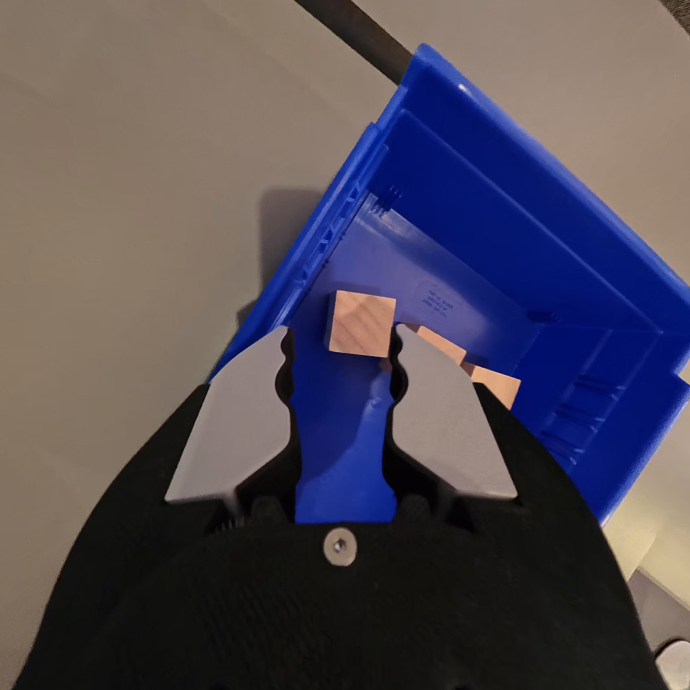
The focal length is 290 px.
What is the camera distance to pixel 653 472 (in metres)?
0.296

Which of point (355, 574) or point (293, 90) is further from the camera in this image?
point (293, 90)

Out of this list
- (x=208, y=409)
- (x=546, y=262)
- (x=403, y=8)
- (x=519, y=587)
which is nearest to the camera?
(x=519, y=587)

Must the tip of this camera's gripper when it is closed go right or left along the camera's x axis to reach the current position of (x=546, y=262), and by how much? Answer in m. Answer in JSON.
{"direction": "right", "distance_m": 0.125}

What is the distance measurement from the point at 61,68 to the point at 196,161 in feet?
0.282

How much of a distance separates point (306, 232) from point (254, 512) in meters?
0.096

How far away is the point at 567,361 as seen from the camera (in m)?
0.215

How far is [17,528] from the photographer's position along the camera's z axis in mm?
206

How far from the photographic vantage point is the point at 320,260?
15.8 cm

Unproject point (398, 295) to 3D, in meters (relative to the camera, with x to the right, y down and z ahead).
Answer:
(0.041, -0.039, 0.225)

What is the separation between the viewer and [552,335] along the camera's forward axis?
236 millimetres

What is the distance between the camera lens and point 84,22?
0.565 feet

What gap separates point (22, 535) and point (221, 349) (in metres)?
0.194

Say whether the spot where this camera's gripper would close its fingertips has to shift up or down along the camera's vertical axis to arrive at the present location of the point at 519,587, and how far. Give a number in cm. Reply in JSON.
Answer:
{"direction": "down", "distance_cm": 4.4}

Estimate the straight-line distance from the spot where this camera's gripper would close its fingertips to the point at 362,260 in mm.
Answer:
92

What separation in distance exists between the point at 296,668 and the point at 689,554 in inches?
23.18

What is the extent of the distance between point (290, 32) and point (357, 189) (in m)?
0.147

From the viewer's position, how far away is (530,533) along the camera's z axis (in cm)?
5.6

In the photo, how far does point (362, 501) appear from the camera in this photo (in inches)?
9.72

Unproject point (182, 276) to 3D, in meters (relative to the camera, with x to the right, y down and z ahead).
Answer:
(-0.113, -0.048, 0.201)

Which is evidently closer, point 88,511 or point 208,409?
point 208,409

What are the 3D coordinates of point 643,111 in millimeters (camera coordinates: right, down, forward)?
(246, -192, 238)

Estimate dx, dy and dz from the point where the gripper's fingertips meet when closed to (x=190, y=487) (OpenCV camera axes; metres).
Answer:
(-0.033, 0.037, -0.082)

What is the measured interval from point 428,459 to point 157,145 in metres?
0.242

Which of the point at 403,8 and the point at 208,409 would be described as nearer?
the point at 208,409

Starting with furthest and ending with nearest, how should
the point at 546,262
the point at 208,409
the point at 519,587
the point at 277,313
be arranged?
the point at 546,262, the point at 277,313, the point at 208,409, the point at 519,587

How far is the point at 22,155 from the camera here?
17.6 cm
